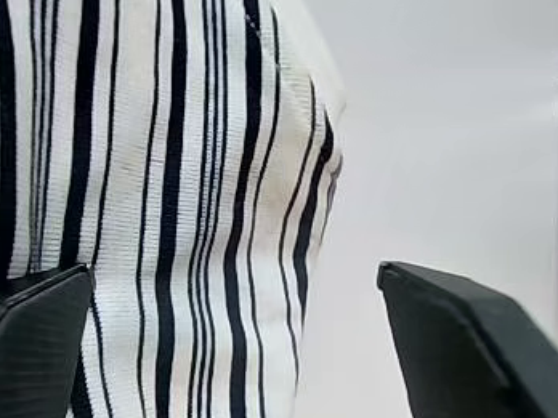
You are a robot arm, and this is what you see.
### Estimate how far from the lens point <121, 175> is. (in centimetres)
10.2 centimetres.

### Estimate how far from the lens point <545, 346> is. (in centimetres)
6.4 centimetres.

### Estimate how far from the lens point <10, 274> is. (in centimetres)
8.0 centimetres.

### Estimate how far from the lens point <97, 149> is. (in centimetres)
9.8 centimetres.

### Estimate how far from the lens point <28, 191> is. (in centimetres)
8.6 centimetres.

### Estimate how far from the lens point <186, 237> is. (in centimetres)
11.4 centimetres.

